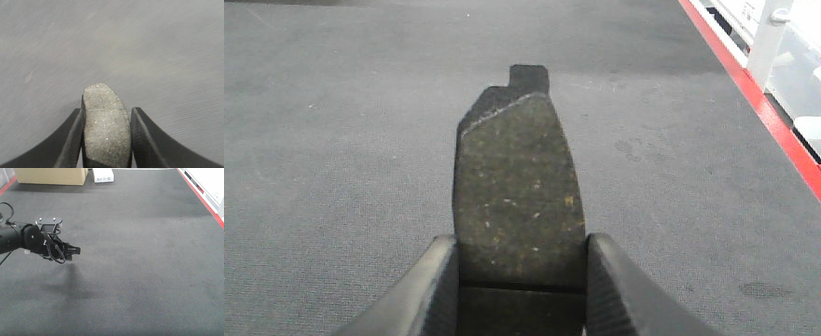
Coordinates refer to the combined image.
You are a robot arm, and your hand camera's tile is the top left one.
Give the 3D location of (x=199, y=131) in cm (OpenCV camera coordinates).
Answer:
(11.8, 7.2, 22.6)

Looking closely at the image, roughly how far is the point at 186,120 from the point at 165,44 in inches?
4.25

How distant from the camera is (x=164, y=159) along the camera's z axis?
6.2 cm

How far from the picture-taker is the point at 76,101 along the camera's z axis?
0.216 m

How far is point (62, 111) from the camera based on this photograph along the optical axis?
0.693 feet

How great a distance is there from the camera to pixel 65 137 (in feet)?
0.262

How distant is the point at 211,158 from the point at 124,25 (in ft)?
0.689

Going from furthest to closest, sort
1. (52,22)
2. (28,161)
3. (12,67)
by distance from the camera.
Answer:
(52,22)
(12,67)
(28,161)

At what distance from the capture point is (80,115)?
0.337 feet

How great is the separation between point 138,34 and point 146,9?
0.043 meters

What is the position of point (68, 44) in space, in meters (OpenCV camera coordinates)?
(-0.054, -0.043, 0.232)

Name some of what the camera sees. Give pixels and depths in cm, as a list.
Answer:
- conveyor (158, 52): 24.5 cm

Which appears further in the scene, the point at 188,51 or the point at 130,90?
the point at 188,51

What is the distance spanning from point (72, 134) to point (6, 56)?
0.599ft

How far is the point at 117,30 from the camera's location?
0.246m

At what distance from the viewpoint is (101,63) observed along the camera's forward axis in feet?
0.759

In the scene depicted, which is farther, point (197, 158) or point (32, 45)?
point (32, 45)

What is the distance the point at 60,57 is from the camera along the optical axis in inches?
8.91
